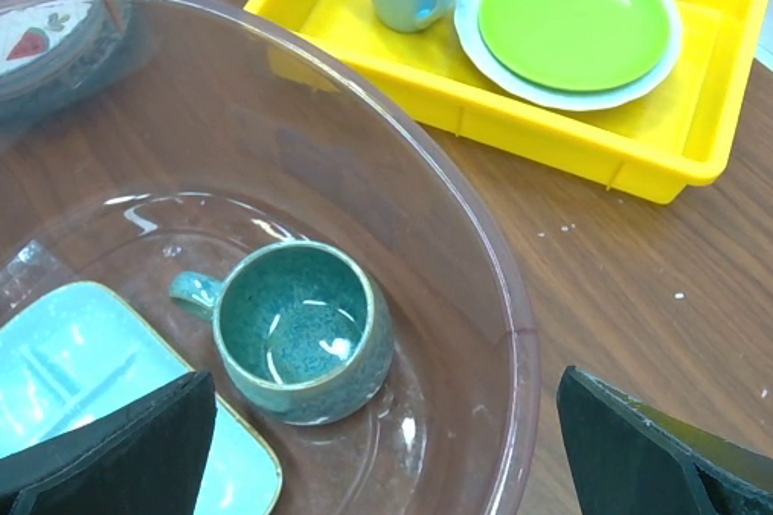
<question>Which side, left or right, should the arm veer to deliberately nudge the lime-green plate located at column 572, row 23?</question>
<answer>right</answer>
<question>If someone slid the mug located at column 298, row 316 farther out on the gripper's same side, would it move left or right as seen by the camera?</question>
<answer>left</answer>
<question>Where should a robot be, right or left of the lime-green plate located at column 572, row 23, to push it away from the side edge of the picture it's nearest?</question>
<answer>right</answer>
